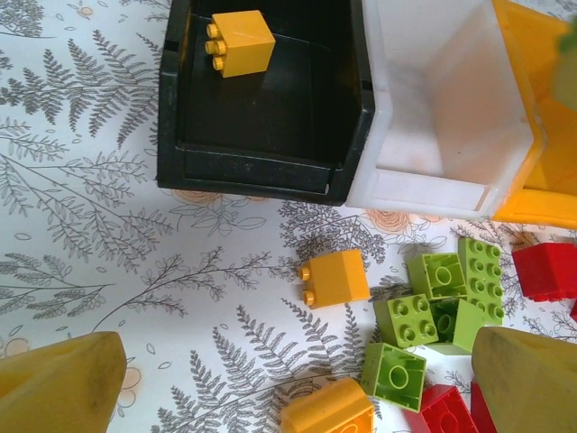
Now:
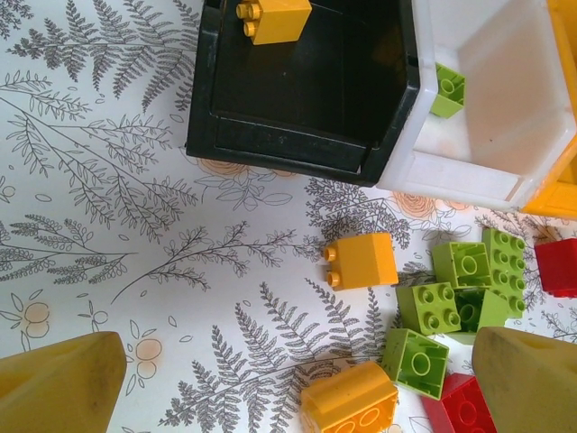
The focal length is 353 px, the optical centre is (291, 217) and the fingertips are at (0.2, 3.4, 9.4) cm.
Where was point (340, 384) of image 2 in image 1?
[317, 402]
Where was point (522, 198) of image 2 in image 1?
[491, 206]
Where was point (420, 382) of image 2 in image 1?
[400, 396]
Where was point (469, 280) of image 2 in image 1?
[444, 290]
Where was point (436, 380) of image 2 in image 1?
[415, 392]
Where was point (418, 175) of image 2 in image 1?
[385, 191]
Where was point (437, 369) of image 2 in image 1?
[415, 381]
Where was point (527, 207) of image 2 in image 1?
[497, 215]
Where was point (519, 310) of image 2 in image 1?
[498, 317]
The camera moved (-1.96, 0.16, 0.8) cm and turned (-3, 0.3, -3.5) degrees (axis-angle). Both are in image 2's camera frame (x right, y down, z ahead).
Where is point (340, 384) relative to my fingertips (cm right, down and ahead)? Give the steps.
Match in image 1: (317, 402)
Lens distortion: small
Corrected for the turn = (317, 402) rotated by (3, -0.3, 3.5) degrees = (304, 380)
Shift in x = 304 - 340 = -36 px
Pixels from centre = 304 - 291 = 13 px
Depth = (focal length × move right - pixels from centre × move ahead) / shift = (353 × (-1.96) - 13 × 0.8) / (-36) = (-691.88 - 10.4) / (-36) = -702.28 / (-36) = 19.5 cm
Right of the camera ≈ 2.8 cm
Down from the camera ≈ 9.4 cm
Offset = (right, down, depth) - fingertips = (2.8, 9.4, 19.5) - (0.2, 3.4, 9.4) = (2.6, 6.0, 10.1) cm
Would the fingertips close on that exact spot? no
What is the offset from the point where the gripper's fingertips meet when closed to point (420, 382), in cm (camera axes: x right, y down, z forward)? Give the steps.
Match in image 1: (400, 396)
Lens distortion: small
Corrected for the turn = (400, 396) rotated by (3, -0.3, 3.5) degrees = (385, 379)
Shift in x = 385 - 420 = -35 px
Pixels from centre = 385 - 291 = 94 px
Depth = (focal length × move right - pixels from centre × move ahead) / shift = (353 × (-1.96) - 94 × 0.8) / (-35) = (-691.88 - 75.2) / (-35) = -767.08 / (-35) = 21.9 cm
Right of the camera ≈ 8.1 cm
Down from the camera ≈ 10.4 cm
Offset = (right, down, depth) - fingertips = (8.1, 10.4, 21.9) - (0.2, 3.4, 9.4) = (7.9, 7.0, 12.5) cm
Would the fingertips close on that exact spot? no
